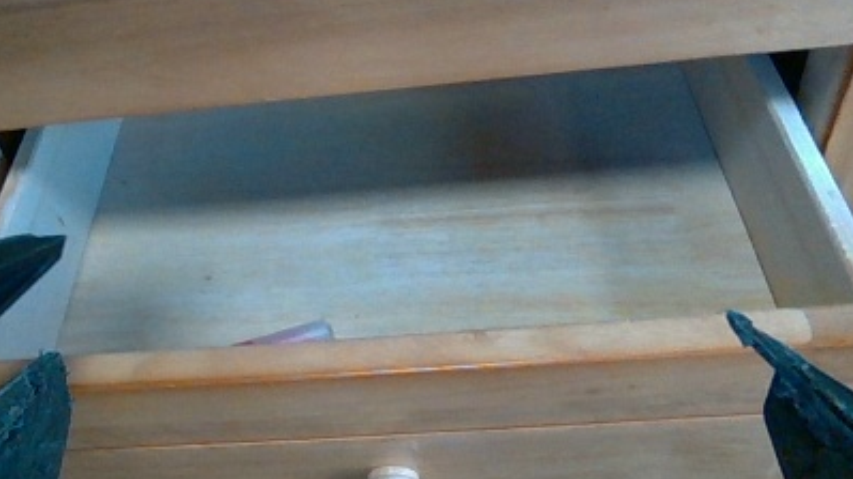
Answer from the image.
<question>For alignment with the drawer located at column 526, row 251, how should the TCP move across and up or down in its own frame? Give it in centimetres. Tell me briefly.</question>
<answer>Go 8.8 cm to the right and 16.8 cm down.</answer>
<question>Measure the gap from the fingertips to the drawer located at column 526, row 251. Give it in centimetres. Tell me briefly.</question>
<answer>The drawer located at column 526, row 251 is 33.1 cm away.</answer>
